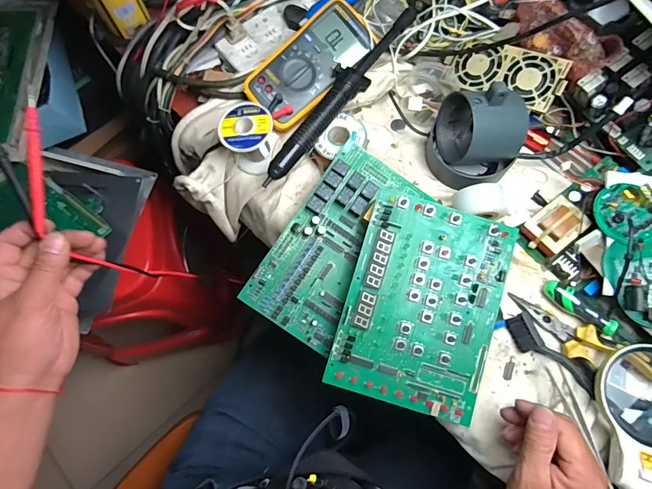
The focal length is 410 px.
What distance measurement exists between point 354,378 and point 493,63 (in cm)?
41.9

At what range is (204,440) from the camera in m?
0.547

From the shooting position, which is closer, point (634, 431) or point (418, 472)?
point (634, 431)

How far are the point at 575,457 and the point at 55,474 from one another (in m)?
1.192

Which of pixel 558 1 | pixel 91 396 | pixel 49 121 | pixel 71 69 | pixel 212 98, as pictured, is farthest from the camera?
pixel 91 396

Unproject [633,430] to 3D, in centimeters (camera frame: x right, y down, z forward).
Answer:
(30.8, 18.6, 41.0)

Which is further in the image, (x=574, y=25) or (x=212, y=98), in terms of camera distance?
(x=212, y=98)

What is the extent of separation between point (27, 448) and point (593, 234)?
22.73 inches

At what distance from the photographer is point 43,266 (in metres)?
0.342

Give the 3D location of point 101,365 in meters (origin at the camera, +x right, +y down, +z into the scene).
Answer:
(-0.592, 0.320, 1.081)

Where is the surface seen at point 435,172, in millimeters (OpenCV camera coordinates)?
(141, -93, 525)

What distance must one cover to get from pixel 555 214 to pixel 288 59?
369 millimetres

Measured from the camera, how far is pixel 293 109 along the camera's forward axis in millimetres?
526

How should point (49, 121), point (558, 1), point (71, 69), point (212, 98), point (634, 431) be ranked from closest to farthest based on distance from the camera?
point (634, 431), point (558, 1), point (212, 98), point (49, 121), point (71, 69)

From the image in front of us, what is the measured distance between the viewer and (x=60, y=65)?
2.424 ft

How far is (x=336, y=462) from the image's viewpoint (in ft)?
1.577

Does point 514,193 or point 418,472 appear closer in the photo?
point 514,193

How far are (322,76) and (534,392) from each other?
1.466ft

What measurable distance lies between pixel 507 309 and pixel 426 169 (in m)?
0.196

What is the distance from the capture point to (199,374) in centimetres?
106.2

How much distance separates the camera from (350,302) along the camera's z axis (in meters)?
0.436

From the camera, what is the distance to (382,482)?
0.586 m

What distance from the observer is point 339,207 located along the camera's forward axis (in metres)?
0.480
